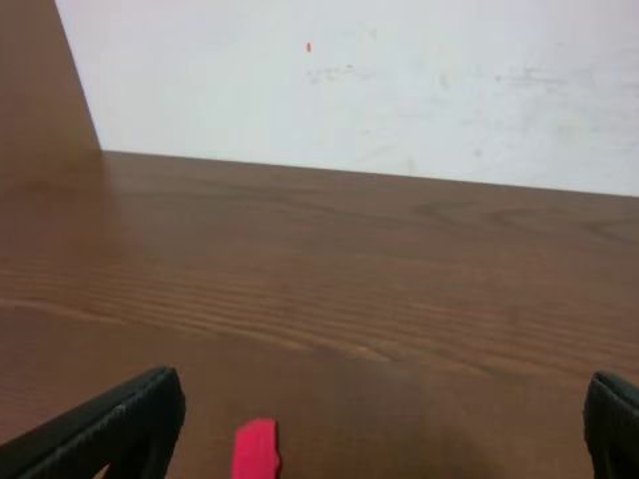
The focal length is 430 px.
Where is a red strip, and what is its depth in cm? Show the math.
Position in the image: (257, 458)
Opposite edges: (234, 448), (276, 448)
Size in pixels = 276 - 234 = 42 px
True size ≈ 2.4 cm
Distance = focal length * true size / size in pixels = 430 * 2.4 / 42 = 24.6 cm
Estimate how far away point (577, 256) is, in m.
0.45
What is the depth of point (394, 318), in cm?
36.6
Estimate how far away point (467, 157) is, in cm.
58.7
